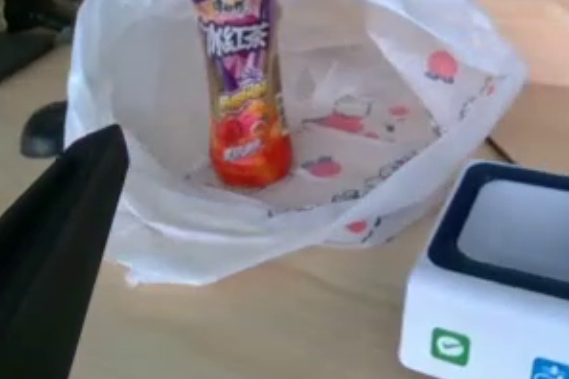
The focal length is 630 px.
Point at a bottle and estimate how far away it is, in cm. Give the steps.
Location: (236, 66)
Edge pixels: (202, 34), (274, 26)
Apparent span = sqrt((274 - 202)^2 + (34 - 26)^2) = 72 px
Physical span ≈ 5.0 cm
Depth = focal length * physical span / apparent span = 630 * 5.0 / 72 = 43.8 cm
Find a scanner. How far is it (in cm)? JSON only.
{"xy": [523, 293], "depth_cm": 28.9}
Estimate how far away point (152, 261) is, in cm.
38.9
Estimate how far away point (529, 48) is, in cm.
64.2
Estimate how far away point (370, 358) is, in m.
0.341
